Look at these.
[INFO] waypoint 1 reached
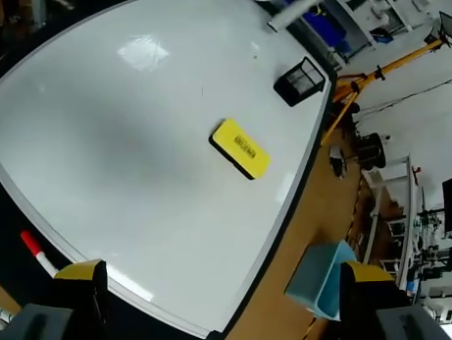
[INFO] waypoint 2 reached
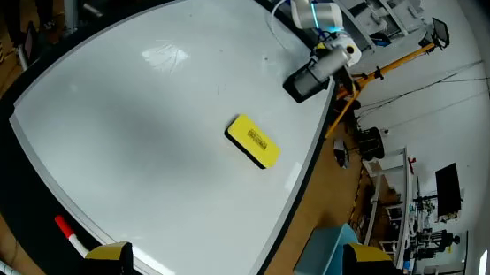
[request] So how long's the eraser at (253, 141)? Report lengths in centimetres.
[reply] 11.5 centimetres
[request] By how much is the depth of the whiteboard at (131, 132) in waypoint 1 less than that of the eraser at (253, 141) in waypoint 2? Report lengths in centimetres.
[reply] 5.9 centimetres
